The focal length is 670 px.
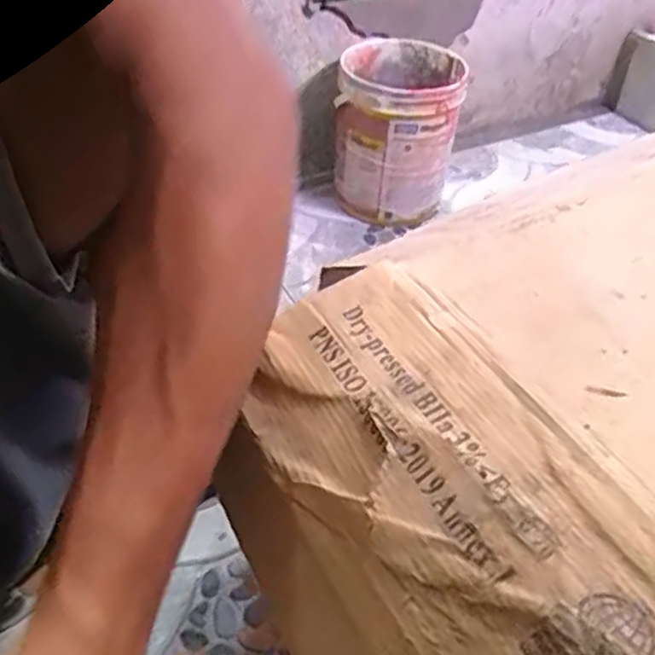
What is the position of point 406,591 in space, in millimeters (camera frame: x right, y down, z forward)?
(27, 92, 234)

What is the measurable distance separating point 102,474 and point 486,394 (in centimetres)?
14.7

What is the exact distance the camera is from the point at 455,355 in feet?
0.925

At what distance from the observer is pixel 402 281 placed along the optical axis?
31.6 centimetres

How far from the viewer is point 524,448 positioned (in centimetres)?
25.0

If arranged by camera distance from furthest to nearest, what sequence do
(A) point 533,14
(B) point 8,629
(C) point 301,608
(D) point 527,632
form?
(A) point 533,14 → (B) point 8,629 → (C) point 301,608 → (D) point 527,632

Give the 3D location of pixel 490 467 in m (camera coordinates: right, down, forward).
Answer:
(0.059, 0.051, 0.245)

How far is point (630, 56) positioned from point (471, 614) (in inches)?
49.61

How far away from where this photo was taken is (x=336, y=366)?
28.9cm

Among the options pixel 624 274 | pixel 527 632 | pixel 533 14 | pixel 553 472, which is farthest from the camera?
pixel 533 14

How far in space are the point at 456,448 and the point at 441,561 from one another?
42mm

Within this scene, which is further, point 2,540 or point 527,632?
point 2,540

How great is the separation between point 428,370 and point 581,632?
11.1 centimetres

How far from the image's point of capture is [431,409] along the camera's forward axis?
0.267 metres

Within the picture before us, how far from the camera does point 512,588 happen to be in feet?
0.715

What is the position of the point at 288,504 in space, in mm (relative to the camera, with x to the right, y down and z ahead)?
(-16, 72, 273)

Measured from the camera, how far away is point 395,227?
95.1 centimetres

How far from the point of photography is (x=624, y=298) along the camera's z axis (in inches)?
12.35

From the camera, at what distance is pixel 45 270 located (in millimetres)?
346

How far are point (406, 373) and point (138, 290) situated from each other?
111 millimetres

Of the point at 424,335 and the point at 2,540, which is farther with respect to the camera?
the point at 2,540

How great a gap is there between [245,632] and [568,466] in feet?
1.304
